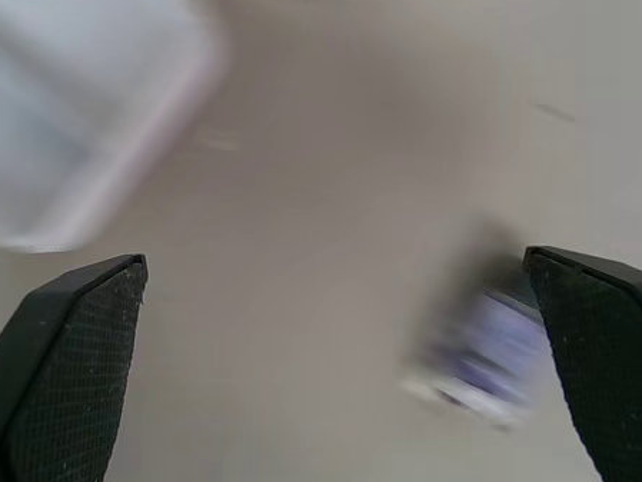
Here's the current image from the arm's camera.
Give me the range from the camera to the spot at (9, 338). Relative to the camera, the spot at (9, 338) sits at a depth of 66 millimetres.
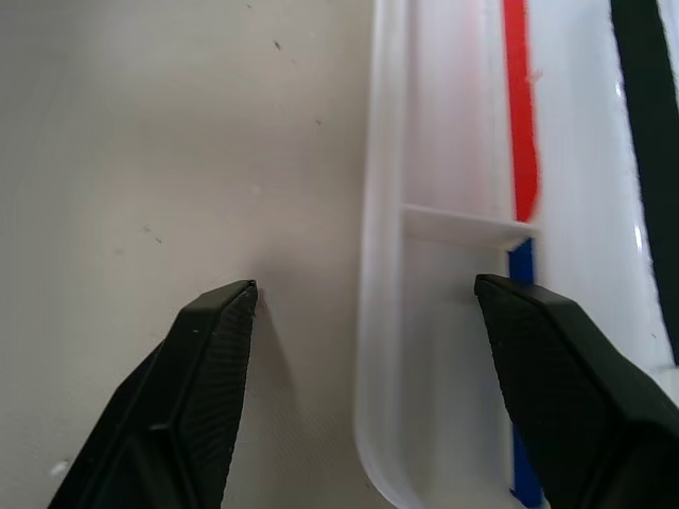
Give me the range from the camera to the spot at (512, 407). Relative to the camera, the spot at (512, 407) sits at a depth of 81 millimetres.
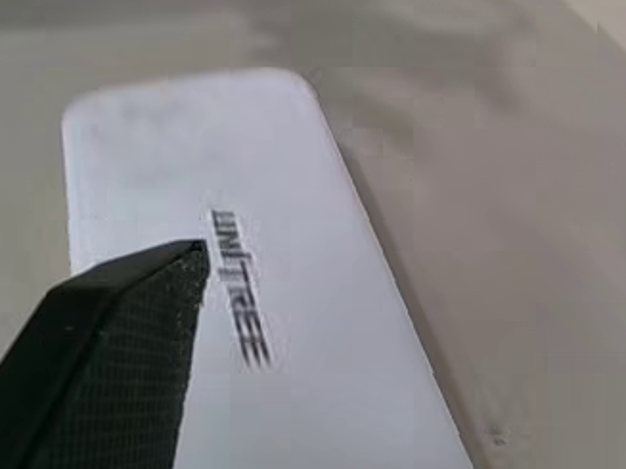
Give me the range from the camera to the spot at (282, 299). Relative to the camera, the spot at (282, 299) sits at a depth of 211 millimetres.
